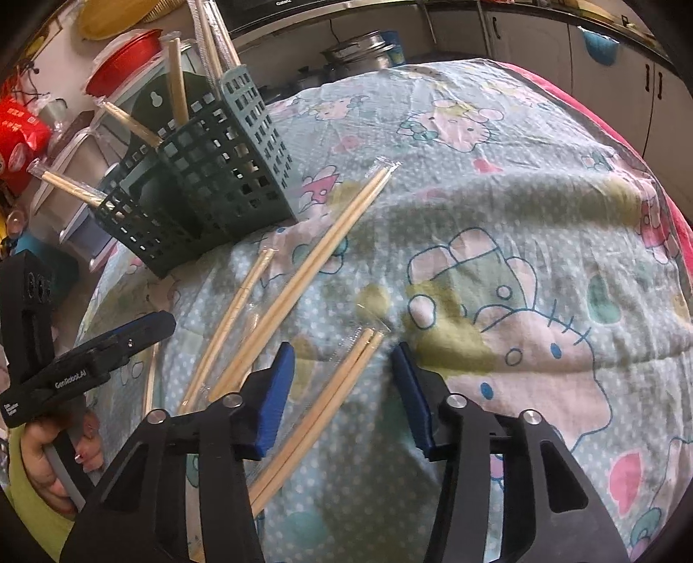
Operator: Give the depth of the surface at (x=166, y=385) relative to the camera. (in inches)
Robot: 5.7
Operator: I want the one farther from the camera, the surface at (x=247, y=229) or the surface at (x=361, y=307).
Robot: surface at (x=247, y=229)
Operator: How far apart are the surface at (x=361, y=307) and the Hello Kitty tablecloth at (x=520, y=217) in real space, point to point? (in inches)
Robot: 4.3
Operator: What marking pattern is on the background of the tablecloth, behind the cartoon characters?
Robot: The cloth has small pale polka dots on a light blue background.
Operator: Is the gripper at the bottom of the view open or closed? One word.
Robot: Open
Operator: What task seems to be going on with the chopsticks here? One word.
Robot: Sorting
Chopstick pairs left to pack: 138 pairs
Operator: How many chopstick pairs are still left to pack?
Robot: There are 138 pairs left to pack.
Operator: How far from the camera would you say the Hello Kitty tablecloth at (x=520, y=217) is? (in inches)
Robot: 5.0
